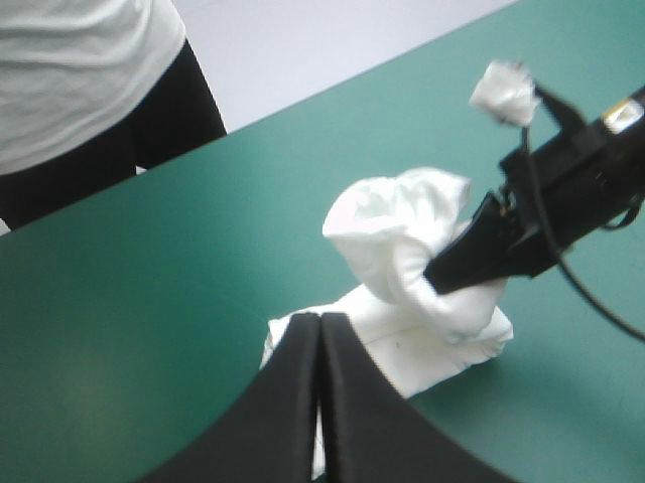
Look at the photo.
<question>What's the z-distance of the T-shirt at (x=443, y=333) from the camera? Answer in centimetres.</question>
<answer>The T-shirt at (x=443, y=333) sits about 38.6 centimetres away.</answer>
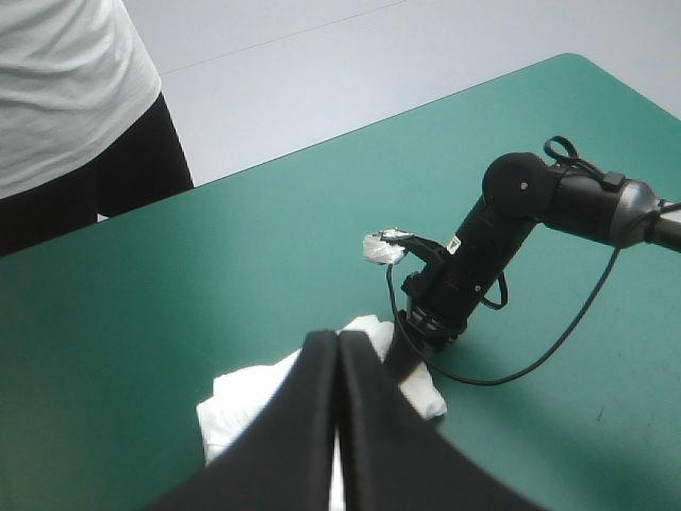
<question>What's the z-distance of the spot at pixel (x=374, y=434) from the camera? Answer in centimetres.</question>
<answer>The spot at pixel (x=374, y=434) sits about 7.6 centimetres away.</answer>
